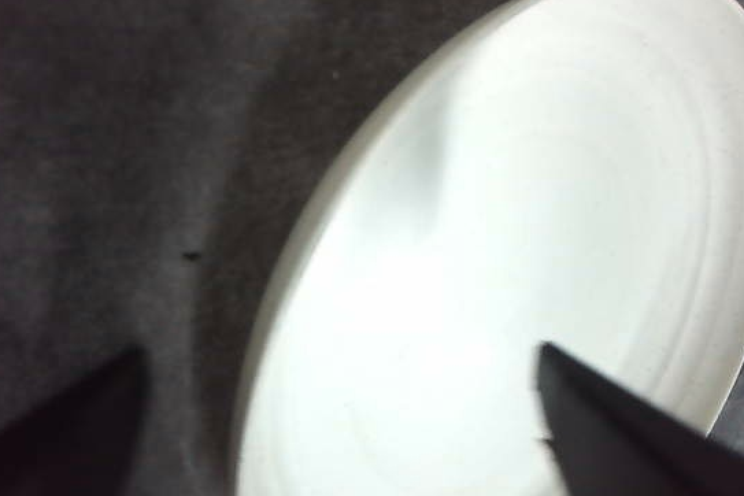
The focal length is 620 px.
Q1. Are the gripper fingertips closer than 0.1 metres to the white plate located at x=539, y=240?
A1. Yes

